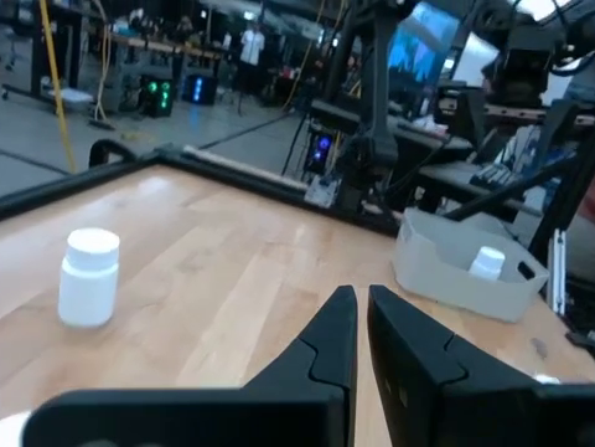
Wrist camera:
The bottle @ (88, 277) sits 27 centimetres from the gripper's fingertips.
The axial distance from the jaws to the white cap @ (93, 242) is 19 centimetres.
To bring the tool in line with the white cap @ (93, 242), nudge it left.
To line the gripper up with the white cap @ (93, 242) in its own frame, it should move 19 centimetres left and 6 centimetres down.
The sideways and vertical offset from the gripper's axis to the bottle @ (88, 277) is 19 centimetres left and 8 centimetres down.
